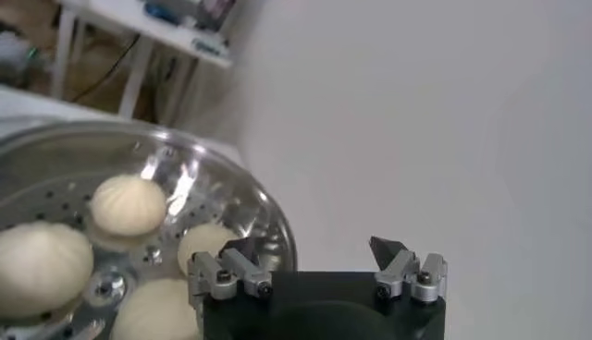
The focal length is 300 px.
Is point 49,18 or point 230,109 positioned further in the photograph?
point 49,18

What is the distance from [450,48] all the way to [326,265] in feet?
1.361

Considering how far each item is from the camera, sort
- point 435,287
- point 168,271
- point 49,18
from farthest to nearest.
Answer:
point 49,18
point 168,271
point 435,287

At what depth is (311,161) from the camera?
26.25 inches

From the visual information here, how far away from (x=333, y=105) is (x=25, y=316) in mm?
559

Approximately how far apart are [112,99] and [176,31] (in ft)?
3.501

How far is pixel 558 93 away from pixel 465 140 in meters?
0.105

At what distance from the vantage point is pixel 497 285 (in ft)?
1.119

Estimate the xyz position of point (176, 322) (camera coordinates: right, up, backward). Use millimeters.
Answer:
(-100, -123, -243)

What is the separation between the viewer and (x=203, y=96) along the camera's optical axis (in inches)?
54.75

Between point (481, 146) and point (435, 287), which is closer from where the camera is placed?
point (435, 287)

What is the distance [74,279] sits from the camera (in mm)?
246

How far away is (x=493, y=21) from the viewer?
40.1cm

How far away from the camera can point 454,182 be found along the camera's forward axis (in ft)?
1.320

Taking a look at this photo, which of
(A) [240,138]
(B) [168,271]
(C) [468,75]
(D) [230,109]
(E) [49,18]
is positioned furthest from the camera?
(E) [49,18]

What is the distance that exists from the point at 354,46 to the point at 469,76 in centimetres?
27.7

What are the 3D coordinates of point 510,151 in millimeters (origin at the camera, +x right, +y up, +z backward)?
(250, 24, -356)

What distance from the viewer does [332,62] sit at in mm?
680

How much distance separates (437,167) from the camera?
427 millimetres

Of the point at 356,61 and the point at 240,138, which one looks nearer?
the point at 356,61

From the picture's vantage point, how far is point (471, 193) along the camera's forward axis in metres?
0.383

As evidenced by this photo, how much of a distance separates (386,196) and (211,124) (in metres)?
0.922

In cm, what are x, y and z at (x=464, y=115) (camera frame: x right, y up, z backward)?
(22.5, 7.7, -41.0)
